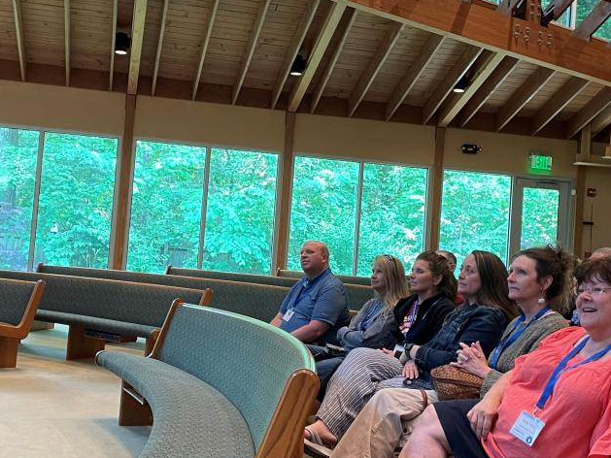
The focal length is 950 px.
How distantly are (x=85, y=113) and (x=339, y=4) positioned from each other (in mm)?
4358

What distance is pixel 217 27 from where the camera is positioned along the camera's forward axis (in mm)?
10637

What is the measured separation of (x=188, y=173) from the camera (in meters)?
12.2

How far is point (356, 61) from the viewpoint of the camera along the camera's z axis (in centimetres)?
1169

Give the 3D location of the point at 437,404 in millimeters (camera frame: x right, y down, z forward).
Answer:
(402, 534, 2941)

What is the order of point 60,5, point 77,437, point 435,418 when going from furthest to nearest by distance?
point 60,5 → point 77,437 → point 435,418

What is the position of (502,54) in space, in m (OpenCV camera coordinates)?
(2.00, -1.78, 9.59)

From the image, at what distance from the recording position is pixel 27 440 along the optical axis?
172 inches

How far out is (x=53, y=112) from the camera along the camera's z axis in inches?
456

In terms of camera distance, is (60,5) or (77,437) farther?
(60,5)

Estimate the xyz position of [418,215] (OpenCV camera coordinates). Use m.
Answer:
(1.57, -0.19, 13.25)

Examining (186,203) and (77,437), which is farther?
(186,203)

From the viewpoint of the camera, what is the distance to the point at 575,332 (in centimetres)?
294

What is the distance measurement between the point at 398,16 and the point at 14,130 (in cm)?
550

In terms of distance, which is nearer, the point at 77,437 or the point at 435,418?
the point at 435,418

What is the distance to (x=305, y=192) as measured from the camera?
12.7 m

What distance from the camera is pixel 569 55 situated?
9173 millimetres

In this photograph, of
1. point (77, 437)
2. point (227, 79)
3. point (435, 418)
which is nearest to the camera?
point (435, 418)

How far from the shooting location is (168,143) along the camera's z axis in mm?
12073

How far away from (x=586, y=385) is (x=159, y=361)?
8.40 ft

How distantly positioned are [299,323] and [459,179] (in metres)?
8.37

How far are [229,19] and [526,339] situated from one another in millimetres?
7760

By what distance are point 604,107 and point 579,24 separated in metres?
3.69
